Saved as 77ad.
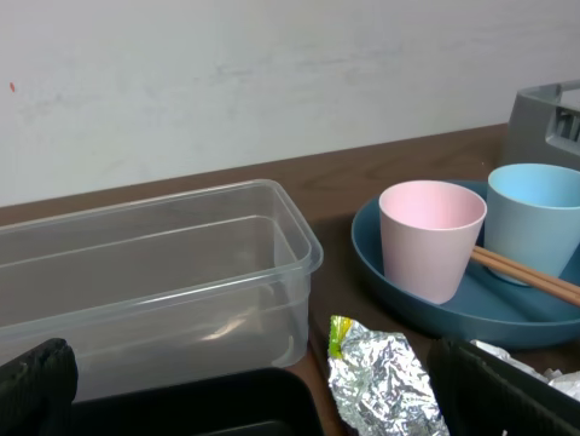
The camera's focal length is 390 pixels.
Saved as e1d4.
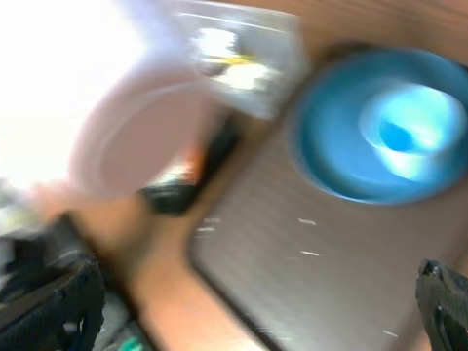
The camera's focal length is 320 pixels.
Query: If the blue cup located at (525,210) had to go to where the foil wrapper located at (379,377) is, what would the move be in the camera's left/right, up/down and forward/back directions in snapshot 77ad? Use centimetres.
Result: left 12.0 / down 10.3 / back 4.2
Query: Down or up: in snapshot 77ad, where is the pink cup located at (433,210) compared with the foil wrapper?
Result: up
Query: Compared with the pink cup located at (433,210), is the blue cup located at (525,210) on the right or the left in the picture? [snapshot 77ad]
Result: right
